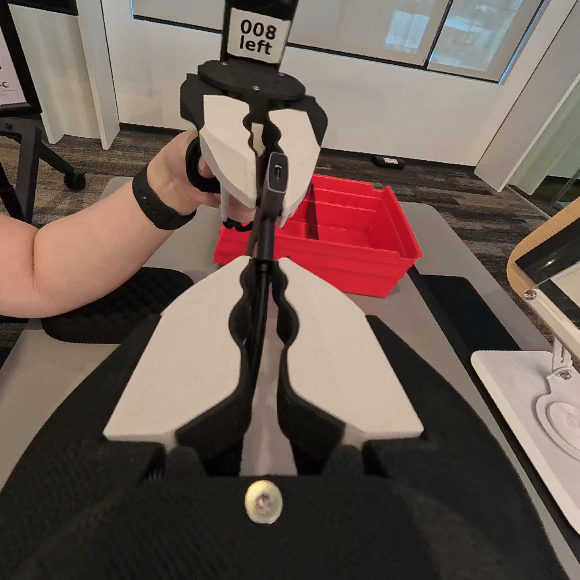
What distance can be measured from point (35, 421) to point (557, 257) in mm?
582

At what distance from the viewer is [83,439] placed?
61 mm

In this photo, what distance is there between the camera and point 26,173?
1222 mm

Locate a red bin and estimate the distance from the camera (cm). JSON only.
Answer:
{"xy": [341, 261], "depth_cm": 47.1}

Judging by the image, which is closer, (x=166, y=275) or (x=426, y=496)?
(x=426, y=496)

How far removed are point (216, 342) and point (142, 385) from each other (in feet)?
0.069

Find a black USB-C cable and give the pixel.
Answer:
(261, 294)

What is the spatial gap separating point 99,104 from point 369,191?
2.279 meters

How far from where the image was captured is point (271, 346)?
1.404 feet

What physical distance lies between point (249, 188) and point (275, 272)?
0.046m

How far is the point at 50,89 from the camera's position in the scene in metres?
2.015

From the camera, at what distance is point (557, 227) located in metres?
0.392

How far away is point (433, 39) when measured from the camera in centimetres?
252.2

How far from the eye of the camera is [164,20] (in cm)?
211.7

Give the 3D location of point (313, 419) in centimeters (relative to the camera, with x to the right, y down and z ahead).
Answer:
(0.4, 2.8, 7.0)

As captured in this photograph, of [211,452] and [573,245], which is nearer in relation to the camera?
[211,452]

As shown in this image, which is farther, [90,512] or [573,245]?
[573,245]

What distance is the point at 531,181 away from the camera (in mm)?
3119

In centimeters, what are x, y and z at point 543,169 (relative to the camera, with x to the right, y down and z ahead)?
(226.2, -109.6, 302.0)
